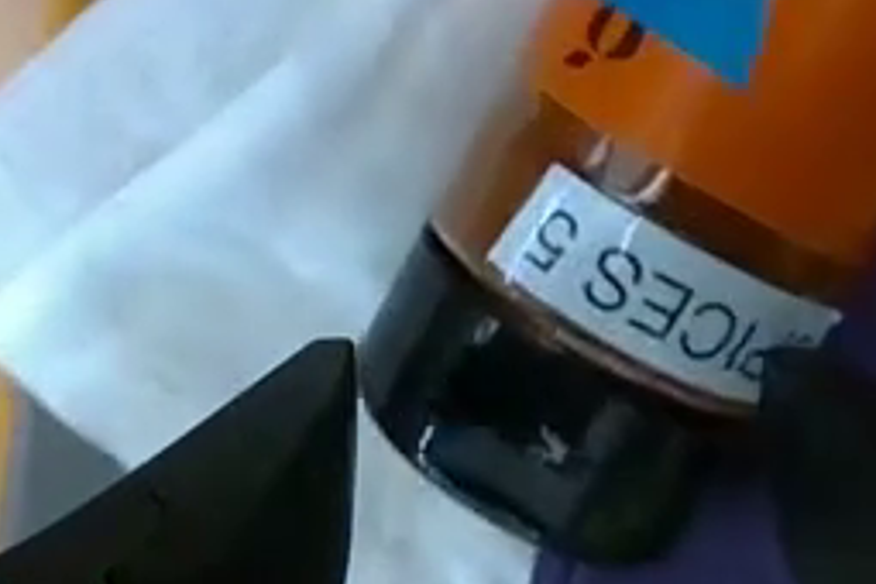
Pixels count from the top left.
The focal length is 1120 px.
Question: Measure the dark lid seen at (x=551, y=444) for me, longest side. Give it in millimetres.
Answer: roughly 39 millimeters

